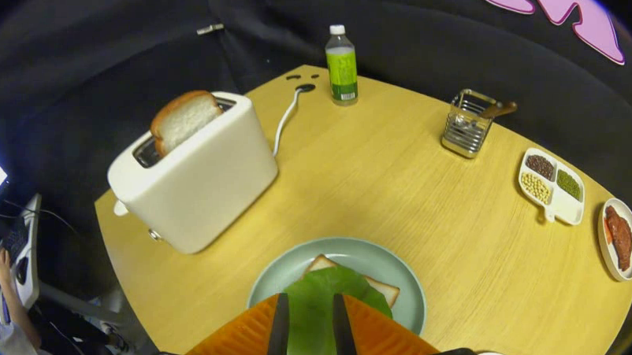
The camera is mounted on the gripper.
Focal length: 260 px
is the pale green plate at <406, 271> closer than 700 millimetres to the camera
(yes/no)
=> yes
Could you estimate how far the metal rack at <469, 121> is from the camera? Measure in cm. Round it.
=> 37 centimetres.
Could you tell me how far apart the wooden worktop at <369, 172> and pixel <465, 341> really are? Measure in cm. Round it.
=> Looks like 33 centimetres.
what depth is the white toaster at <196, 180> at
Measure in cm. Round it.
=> It's about 30 centimetres away.
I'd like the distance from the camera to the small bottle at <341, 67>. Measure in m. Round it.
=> I'd estimate 0.51 metres.
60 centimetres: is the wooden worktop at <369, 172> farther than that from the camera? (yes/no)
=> no
